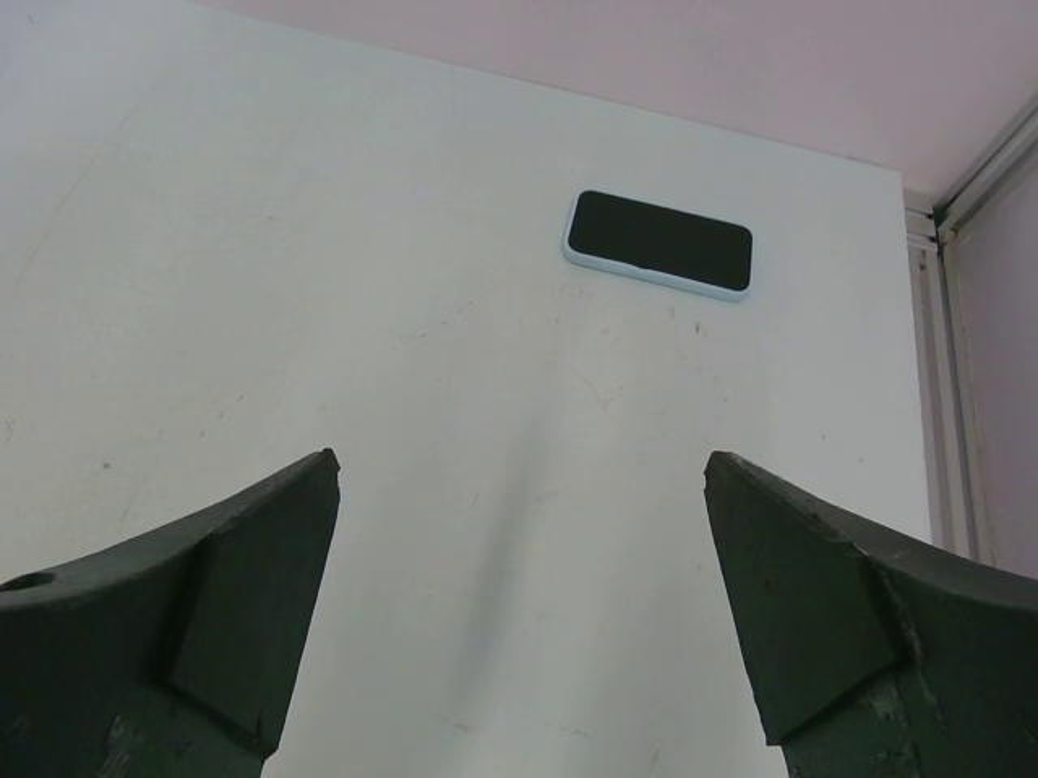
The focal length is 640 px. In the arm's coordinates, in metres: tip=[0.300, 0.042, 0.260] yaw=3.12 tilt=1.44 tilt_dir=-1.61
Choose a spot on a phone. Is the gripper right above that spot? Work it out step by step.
Phone: at (657, 243)
Going straight down, the gripper lands at: (487, 648)
Gap right in the image ~ 0.125 m
Gap up in the image ~ 0.296 m
Image right, in the arm's axes = (cos(yaw), sin(yaw)) = (cos(3.12), sin(3.12)) = (-1.000, 0.022)
Image up, in the arm's axes = (-sin(yaw), cos(yaw)) = (-0.022, -1.000)
Move = gap right * image right + gap up * image up = 0.125 * (-1.000, 0.022) + 0.296 * (-0.022, -1.000) = (-0.132, -0.293) m
Target = tip + move = (0.300, 0.042) + (-0.132, -0.293) = (0.168, -0.251) m
Distance to move = sqrt((-0.132)**2 + (-0.293)**2) = 0.321 m
Lined up (within 0.02 m)? 0.321 >= 0.02, so no
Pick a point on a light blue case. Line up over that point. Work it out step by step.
Light blue case: at (586, 260)
Going straight down, the gripper lands at: (487, 648)
Gap right in the image ~ 0.068 m
Gap up in the image ~ 0.278 m
Image right, in the arm's axes = (cos(yaw), sin(yaw)) = (cos(3.12), sin(3.12)) = (-1.000, 0.022)
Image up, in the arm's axes = (-sin(yaw), cos(yaw)) = (-0.022, -1.000)
Move = gap right * image right + gap up * image up = 0.068 * (-1.000, 0.022) + 0.278 * (-0.022, -1.000) = (-0.074, -0.277) m
Target = tip + move = (0.300, 0.042) + (-0.074, -0.277) = (0.226, -0.235) m
Distance to move = sqrt((-0.074)**2 + (-0.277)**2) = 0.287 m
Lined up before moving (within 0.02 m)? 0.287 >= 0.02, so no
